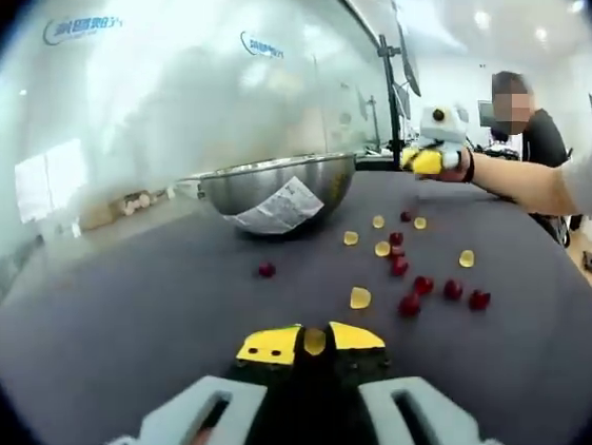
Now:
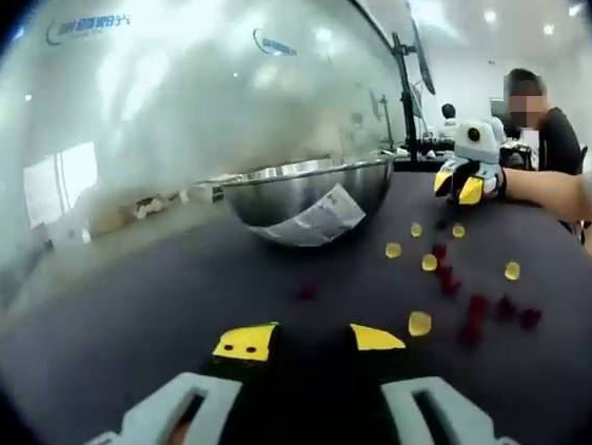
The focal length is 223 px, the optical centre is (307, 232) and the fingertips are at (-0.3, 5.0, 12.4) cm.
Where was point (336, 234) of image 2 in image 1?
[297, 222]
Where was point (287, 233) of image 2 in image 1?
[253, 221]
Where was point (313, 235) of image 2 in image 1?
[276, 223]
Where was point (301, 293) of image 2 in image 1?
[262, 276]
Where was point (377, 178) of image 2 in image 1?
[337, 171]
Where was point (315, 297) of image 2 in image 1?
[273, 280]
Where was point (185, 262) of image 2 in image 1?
[165, 250]
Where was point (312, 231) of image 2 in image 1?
[274, 219]
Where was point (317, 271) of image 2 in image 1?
[280, 256]
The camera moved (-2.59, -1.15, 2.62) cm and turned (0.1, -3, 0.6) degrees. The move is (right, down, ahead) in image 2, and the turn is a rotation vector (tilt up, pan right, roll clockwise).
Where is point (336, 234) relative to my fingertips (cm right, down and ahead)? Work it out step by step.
Match in image 1: (297, 222)
Lens distortion: small
Corrected for the turn = (297, 222) rotated by (-0.1, 3, -0.6) degrees = (309, 222)
Parallax in x = 309 − 336 = -27 px
Pixels from centre = 309 − 307 = 2 px
Depth = (focal length × move right − pixels from centre × move ahead) ÷ parallax = (223 × (-2.59) − 2 × 2.62) ÷ (-27) = (-577.57 − 5.24) ÷ (-27) = -582.81 ÷ (-27) = 21.6 cm
Right of the camera = (x − centre x) × depth ÷ focal length = (336 − 307) × 21.6 ÷ 223 = 2.8 cm
Down from the camera = (y − centre y) × depth ÷ focal length = (234 − 232) × 21.6 ÷ 223 = 0.2 cm
From the fingertips = (right, down, depth) − fingertips = (2.8, 0.2, 21.6) − (-0.3, 5.0, 12.4) = (3.1, -4.8, 9.2) cm
Would the fingertips close on that exact spot? no
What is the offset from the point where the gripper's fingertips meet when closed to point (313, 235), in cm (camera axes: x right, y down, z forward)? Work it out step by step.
Match in image 1: (276, 223)
Lens distortion: small
Corrected for the turn = (276, 223) rotated by (-0.1, 3, -0.6) degrees = (288, 224)
Parallax in x = 288 − 313 = -25 px
Pixels from centre = 288 − 307 = -19 px
Depth = (focal length × move right − pixels from centre × move ahead) ÷ parallax = (223 × (-2.59) − (-19) × 2.62) ÷ (-25) = (-577.57 − (-49.78)) ÷ (-25) = -527.79 ÷ (-25) = 21.1 cm
Right of the camera = (x − centre x) × depth ÷ focal length = (313 − 307) × 21.1 ÷ 223 = 0.6 cm
Down from the camera = (y − centre y) × depth ÷ focal length = (235 − 232) × 21.1 ÷ 223 = 0.3 cm
From the fingertips = (right, down, depth) − fingertips = (0.6, 0.3, 21.1) − (-0.3, 5.0, 12.4) = (0.9, -4.7, 8.7) cm
Would the fingertips close on that exact spot? no
